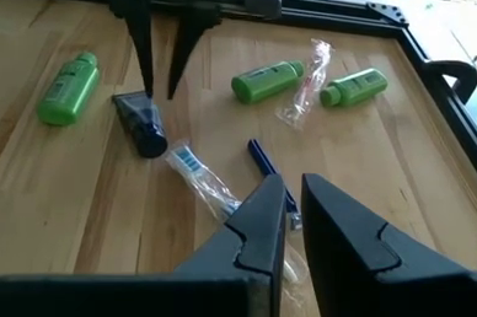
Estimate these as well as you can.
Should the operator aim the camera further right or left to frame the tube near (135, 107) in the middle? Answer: left
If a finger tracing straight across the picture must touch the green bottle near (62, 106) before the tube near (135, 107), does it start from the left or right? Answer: left
